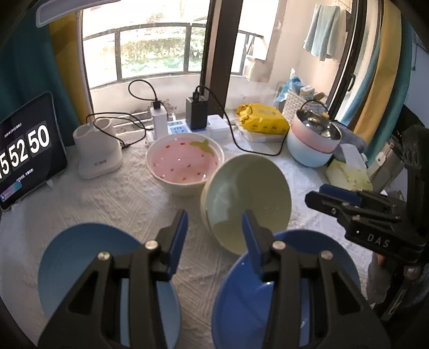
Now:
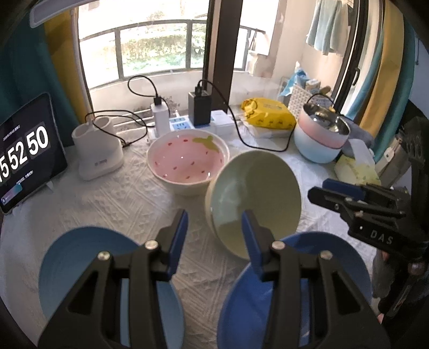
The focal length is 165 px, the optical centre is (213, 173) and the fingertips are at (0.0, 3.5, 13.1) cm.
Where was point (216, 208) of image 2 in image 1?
[211, 207]
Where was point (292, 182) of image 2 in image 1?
[283, 185]
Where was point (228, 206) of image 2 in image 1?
[222, 206]
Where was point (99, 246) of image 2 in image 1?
[98, 243]
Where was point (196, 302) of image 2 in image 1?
[192, 296]
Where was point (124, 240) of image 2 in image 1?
[122, 236]
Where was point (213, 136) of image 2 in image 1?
[208, 140]
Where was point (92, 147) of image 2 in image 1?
[93, 147]
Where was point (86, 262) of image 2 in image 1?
[86, 260]
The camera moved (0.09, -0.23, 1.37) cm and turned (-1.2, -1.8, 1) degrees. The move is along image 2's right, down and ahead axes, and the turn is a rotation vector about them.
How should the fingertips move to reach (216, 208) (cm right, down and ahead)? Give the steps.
Same point in image 1: (211, 207)
Lens distortion: small
Without the rotation = (211, 207) rotated by (1.2, 1.8, -1) degrees = (217, 203)
Shift in y = 203 - 208 = -5 px, too small to triangulate
Depth ≈ 19.0 cm
Right of the camera = (x - centre x) · depth / focal length = (216 - 213) · 19.0 / 165 = 0.3 cm
Down from the camera = (y - centre y) · depth / focal length = (208 - 173) · 19.0 / 165 = 4.0 cm
From the fingertips = (right, down, depth) - fingertips = (0.3, 4.0, 19.0) - (0.0, 3.5, 13.1) = (0.3, 0.5, 5.9) cm
Would closing now pinch that exact spot? no
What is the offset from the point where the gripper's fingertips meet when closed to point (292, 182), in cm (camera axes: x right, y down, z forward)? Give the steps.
Same point in image 1: (283, 185)
Lens distortion: small
Without the rotation = (283, 185) rotated by (1.2, 1.8, -1) degrees = (289, 180)
Shift in x = 289 - 292 = -3 px, too small to triangulate
Depth ≈ 18.4 cm
Right of the camera ≈ 9.6 cm
Down from the camera ≈ 1.1 cm
From the fingertips = (right, down, depth) - fingertips = (9.6, 1.1, 18.4) - (0.0, 3.5, 13.1) = (9.6, -2.4, 5.3) cm
Would closing now pinch that exact spot? no
